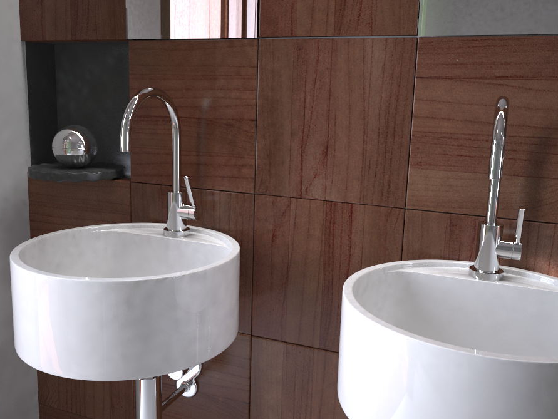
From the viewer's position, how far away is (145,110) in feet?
4.07

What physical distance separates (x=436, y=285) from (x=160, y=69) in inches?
28.7

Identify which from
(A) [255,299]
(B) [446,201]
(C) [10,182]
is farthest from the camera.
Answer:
(C) [10,182]

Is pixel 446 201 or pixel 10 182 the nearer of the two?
pixel 446 201

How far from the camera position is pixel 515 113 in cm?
96

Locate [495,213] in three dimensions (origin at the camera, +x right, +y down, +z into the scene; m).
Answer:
(0.37, 0.01, 0.95)

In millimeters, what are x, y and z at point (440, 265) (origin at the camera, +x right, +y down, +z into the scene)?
(297, 103, 1020)

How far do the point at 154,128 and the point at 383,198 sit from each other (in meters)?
0.53

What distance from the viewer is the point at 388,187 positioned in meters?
1.06

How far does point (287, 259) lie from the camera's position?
1170 mm

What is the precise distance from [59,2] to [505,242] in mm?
1093

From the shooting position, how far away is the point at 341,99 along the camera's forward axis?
107cm

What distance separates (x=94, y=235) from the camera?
121cm

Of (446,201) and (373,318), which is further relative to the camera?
(446,201)

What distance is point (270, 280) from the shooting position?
119 centimetres

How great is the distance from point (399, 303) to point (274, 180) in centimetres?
35

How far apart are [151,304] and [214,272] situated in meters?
0.12

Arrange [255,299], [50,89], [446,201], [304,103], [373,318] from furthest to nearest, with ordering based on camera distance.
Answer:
[50,89] → [255,299] → [304,103] → [446,201] → [373,318]

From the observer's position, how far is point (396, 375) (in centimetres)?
70

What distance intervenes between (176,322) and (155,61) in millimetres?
599

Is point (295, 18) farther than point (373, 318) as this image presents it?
Yes

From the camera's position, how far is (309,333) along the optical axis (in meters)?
1.18

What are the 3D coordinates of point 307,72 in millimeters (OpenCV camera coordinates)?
(57, -269, 1086)
